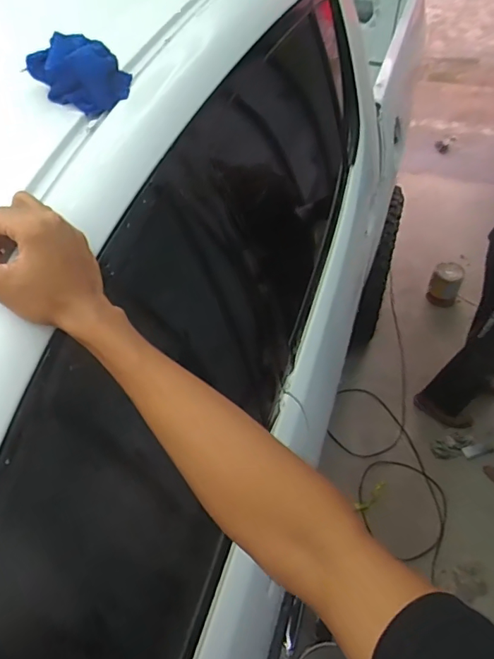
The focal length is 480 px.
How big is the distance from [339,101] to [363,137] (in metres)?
0.12

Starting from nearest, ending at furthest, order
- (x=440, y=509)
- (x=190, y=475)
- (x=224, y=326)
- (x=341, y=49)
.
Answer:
1. (x=190, y=475)
2. (x=224, y=326)
3. (x=341, y=49)
4. (x=440, y=509)

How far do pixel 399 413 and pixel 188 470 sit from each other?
91.38 inches

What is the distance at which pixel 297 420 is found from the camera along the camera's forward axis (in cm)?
93.1

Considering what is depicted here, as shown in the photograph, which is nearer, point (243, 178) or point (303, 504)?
point (303, 504)

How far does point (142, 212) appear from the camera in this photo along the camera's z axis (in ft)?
1.83

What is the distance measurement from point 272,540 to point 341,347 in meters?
1.24

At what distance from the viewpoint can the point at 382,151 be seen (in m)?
1.62

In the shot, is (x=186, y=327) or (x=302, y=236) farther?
(x=302, y=236)

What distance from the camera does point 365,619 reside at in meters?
0.28

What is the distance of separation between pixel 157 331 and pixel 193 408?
2.644ft

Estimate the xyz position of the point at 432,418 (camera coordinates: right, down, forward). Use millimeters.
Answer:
(948, 451, 2438)

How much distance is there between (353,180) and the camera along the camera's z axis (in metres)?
1.23

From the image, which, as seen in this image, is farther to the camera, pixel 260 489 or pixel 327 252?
pixel 327 252

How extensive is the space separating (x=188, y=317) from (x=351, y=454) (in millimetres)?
1413

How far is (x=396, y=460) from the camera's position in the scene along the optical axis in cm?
222.1

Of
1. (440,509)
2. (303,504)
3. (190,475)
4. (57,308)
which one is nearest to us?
(303,504)

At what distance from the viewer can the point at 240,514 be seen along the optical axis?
341mm

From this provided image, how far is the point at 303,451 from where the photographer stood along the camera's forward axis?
37.71 inches

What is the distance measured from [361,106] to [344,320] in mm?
616

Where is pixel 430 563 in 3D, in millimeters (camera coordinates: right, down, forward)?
(773, 988, 2020)

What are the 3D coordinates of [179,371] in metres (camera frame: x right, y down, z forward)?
(-0.057, 0.036, 0.405)

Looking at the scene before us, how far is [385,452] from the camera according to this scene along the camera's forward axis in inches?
88.19
